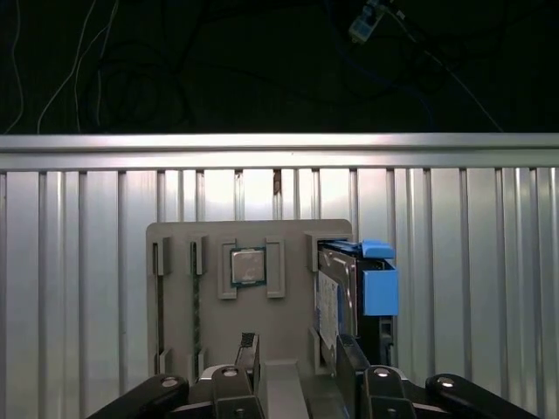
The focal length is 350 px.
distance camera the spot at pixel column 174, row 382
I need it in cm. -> 10.7 cm.
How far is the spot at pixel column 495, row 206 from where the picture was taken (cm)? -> 37.0 cm.
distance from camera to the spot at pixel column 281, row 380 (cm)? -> 30.5 cm.
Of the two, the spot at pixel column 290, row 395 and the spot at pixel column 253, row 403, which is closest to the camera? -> The spot at pixel column 253, row 403.
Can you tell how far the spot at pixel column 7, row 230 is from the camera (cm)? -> 34.5 cm.
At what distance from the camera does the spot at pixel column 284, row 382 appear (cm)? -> 29.8 cm.
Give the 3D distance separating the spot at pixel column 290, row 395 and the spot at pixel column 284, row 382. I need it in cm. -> 2.7 cm.
